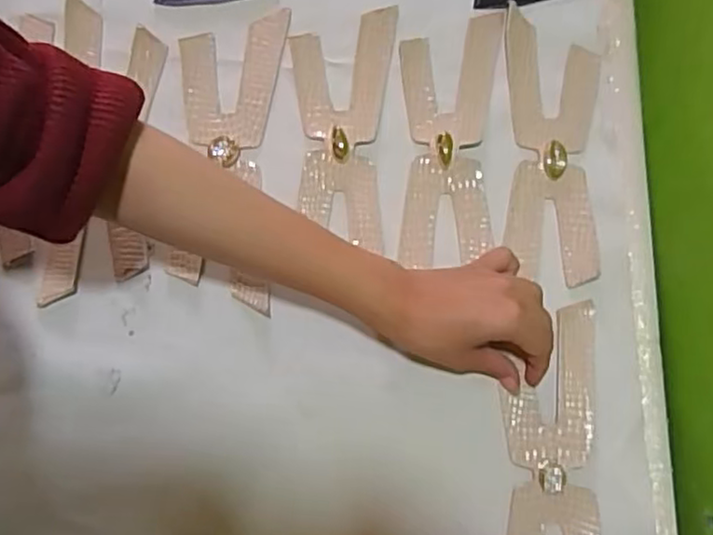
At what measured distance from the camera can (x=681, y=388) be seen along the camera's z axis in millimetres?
549

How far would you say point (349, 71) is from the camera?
20.62 inches

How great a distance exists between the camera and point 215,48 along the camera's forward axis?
20.51 inches

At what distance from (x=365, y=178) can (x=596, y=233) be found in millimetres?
181

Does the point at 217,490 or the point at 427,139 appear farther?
the point at 427,139

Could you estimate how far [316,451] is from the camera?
1.534ft

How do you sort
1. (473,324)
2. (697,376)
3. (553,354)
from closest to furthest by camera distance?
(473,324), (553,354), (697,376)

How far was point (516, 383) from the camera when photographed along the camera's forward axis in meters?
0.481

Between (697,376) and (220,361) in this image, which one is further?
(697,376)

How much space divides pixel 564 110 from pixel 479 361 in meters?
0.218

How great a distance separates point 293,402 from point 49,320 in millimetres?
185

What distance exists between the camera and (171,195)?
0.378m

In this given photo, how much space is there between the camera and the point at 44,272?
18.73 inches

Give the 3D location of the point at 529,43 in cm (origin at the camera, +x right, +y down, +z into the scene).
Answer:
(14.2, -18.5, 54.2)

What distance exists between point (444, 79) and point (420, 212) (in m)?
0.113

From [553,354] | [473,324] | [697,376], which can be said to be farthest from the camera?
[697,376]

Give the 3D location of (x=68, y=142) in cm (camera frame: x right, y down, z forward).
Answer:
(-14.4, -6.3, 32.4)

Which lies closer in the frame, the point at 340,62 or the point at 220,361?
the point at 220,361

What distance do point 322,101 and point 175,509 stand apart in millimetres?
316

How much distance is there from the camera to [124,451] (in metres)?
0.461

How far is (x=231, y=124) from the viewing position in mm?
509

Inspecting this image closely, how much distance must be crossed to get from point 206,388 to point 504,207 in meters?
0.262

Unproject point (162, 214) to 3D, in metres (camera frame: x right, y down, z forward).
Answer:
(-0.114, -0.031, 0.384)
